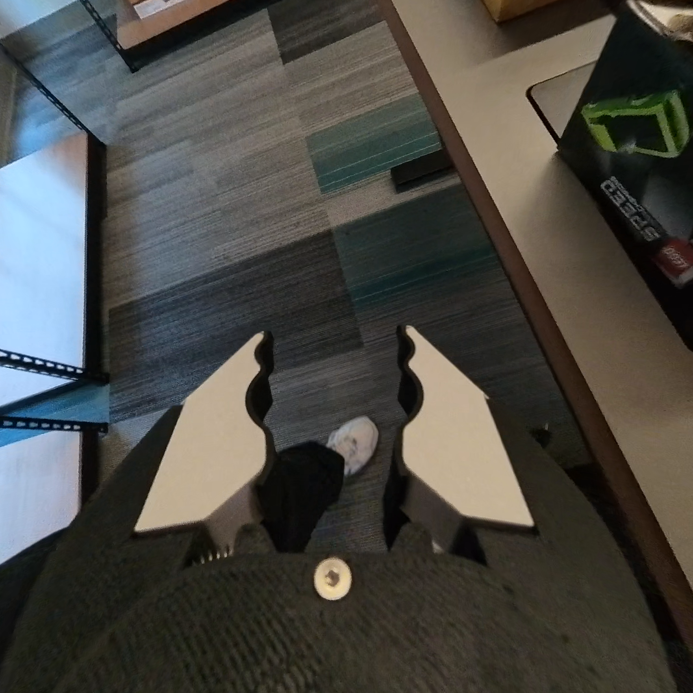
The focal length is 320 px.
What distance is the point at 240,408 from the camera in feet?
0.288

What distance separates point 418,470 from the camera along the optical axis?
71 millimetres

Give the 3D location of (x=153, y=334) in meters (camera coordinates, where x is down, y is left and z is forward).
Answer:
(-0.041, 0.706, 1.139)

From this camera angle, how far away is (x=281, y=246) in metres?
1.148

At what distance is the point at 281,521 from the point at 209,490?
0.388 m

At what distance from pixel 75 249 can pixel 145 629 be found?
1.623m

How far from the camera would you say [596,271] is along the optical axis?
23.1 centimetres

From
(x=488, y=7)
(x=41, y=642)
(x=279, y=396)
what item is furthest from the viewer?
(x=279, y=396)

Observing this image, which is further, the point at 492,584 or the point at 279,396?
the point at 279,396

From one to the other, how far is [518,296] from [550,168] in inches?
4.11

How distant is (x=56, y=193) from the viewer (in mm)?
1353

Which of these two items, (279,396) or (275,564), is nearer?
(275,564)

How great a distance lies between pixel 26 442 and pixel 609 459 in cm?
147.4

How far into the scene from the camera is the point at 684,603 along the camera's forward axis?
0.176m

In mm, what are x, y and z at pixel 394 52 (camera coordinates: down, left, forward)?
(-1177, -191, 1333)

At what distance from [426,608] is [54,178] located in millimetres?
2019

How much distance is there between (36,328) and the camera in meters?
1.140

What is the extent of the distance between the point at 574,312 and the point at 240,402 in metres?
0.235

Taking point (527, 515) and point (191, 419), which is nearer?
point (527, 515)

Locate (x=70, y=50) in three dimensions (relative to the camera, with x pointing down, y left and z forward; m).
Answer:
(-1.704, 1.602, 1.864)

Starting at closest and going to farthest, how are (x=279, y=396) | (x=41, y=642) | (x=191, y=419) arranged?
(x=41, y=642)
(x=191, y=419)
(x=279, y=396)

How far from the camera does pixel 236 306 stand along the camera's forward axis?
43.60 inches

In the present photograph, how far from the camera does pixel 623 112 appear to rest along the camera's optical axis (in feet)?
0.668
